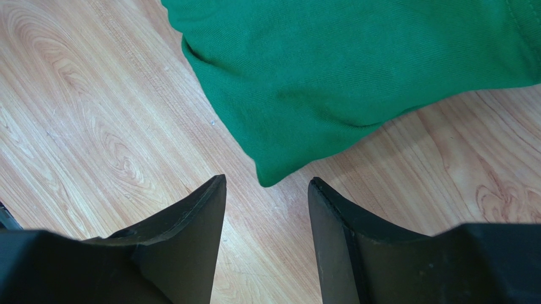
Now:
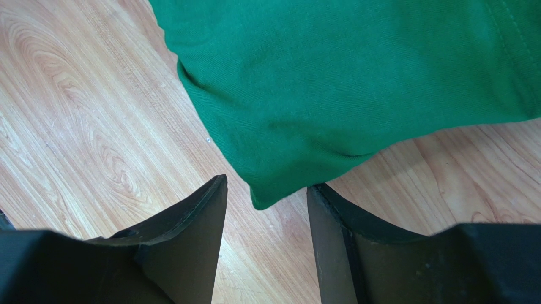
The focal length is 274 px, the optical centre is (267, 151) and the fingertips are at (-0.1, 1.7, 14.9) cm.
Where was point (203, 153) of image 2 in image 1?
[208, 136]
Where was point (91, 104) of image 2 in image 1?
[92, 90]
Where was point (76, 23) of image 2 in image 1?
[77, 7]
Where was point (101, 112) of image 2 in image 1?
[103, 98]
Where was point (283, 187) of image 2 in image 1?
[290, 162]
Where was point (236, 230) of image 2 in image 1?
[241, 213]
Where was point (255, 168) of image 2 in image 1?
[262, 143]
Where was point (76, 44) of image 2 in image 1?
[77, 29]
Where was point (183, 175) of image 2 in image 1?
[187, 159]
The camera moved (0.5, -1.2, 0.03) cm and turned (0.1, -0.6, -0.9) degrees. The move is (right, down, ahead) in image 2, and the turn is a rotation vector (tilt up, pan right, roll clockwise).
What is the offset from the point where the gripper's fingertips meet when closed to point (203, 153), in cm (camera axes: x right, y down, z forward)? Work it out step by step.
Same point in image 1: (208, 136)
Lens distortion: small
Without the rotation = (208, 136) rotated by (-0.1, 0.6, 0.9) degrees = (211, 136)
Parallax in y = 136 − 153 = -17 px
Pixels from centre = 136 − 151 = -15 px
Depth = (focal length × move down − pixels from centre × move ahead) ÷ parallax = (274 × (-1.2) − (-15) × 0.03) ÷ (-17) = (-328.8 − (-0.45)) ÷ (-17) = -328.35 ÷ (-17) = 19.3 cm
Right of the camera = (x − centre x) × depth ÷ focal length = (203 − 267) × 19.3 ÷ 274 = -4.5 cm
Down from the camera = (y − centre y) × depth ÷ focal length = (153 − 151) × 19.3 ÷ 274 = 0.1 cm
Offset = (right, down, depth) − fingertips = (-4.5, 0.1, 19.3) − (-0.1, 1.7, 14.9) = (-4.4, -1.6, 4.4) cm
Would closing now pinch that exact spot? no
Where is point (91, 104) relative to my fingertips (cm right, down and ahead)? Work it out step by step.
Same point in image 1: (92, 90)
Lens distortion: small
Without the rotation = (92, 90) rotated by (-0.1, 0.6, 0.9) degrees = (97, 88)
Parallax in y = 88 − 104 = -16 px
Pixels from centre = 88 − 151 = -63 px
Depth = (focal length × move down − pixels from centre × move ahead) ÷ parallax = (274 × (-1.2) − (-63) × 0.03) ÷ (-16) = (-328.8 − (-1.89)) ÷ (-16) = -326.91 ÷ (-16) = 20.4 cm
Right of the camera ≈ -13.3 cm
Down from the camera ≈ -3.5 cm
Offset = (right, down, depth) − fingertips = (-13.3, -3.5, 20.4) − (-0.1, 1.7, 14.9) = (-13.2, -5.2, 5.5) cm
Would closing now pinch that exact spot? no
